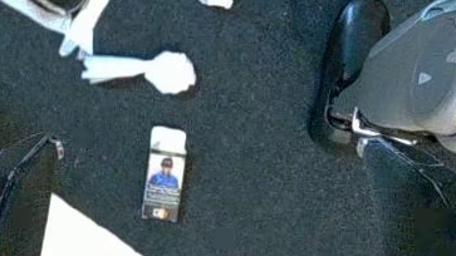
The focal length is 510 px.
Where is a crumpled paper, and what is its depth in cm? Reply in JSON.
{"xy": [162, 70], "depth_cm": 63.8}
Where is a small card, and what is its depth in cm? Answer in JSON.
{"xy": [167, 177], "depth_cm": 67.3}
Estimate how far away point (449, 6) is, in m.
0.32
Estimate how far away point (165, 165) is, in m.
0.67
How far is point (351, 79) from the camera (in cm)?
60.9
